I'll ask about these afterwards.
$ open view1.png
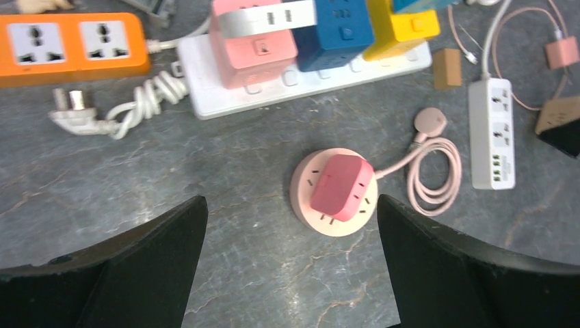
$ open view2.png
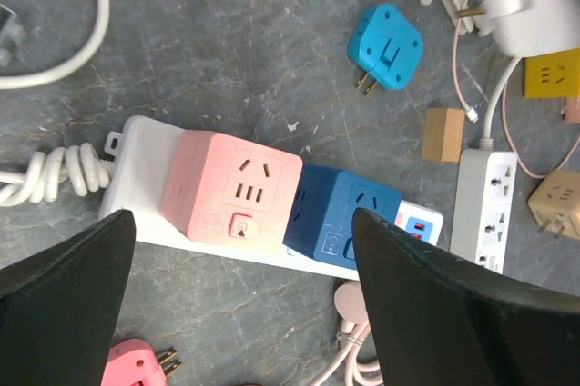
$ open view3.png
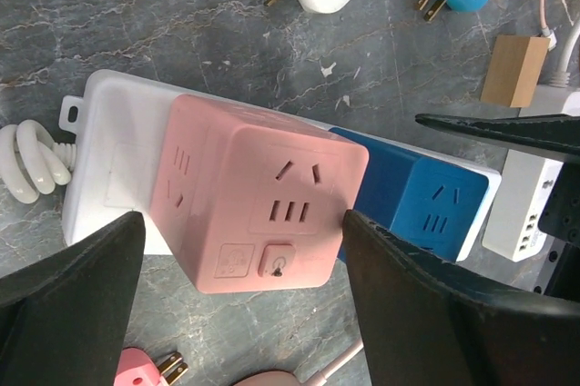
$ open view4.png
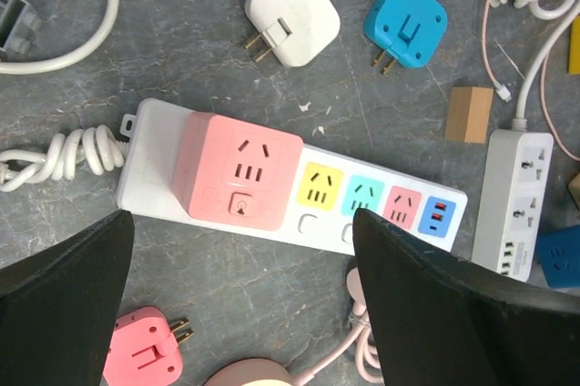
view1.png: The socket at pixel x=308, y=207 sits 17.4 centimeters from the gripper's fingertips.
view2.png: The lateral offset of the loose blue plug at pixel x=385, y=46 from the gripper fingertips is 12.2 centimeters to the right.
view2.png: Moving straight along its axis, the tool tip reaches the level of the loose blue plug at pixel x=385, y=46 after 21.4 centimeters.
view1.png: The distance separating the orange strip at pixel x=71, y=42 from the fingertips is 24.8 centimeters.
